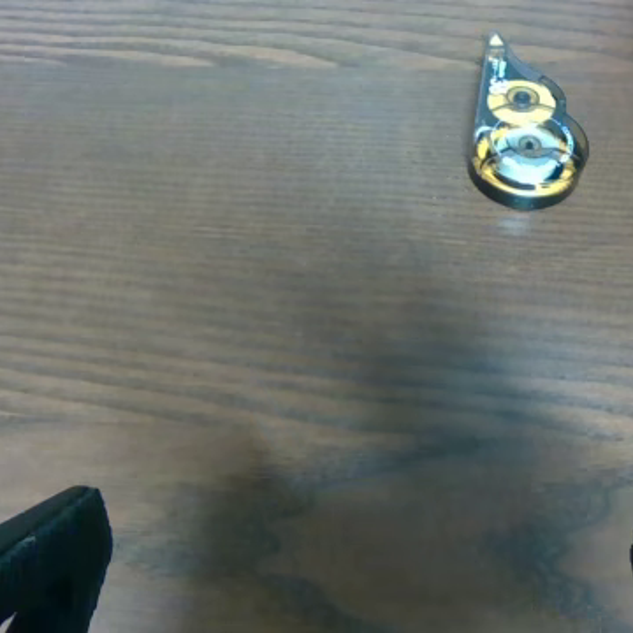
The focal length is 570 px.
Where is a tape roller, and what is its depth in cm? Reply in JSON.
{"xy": [528, 155], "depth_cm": 22.7}
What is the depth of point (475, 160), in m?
0.23
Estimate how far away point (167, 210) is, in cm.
23.3
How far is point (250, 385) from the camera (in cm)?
19.5
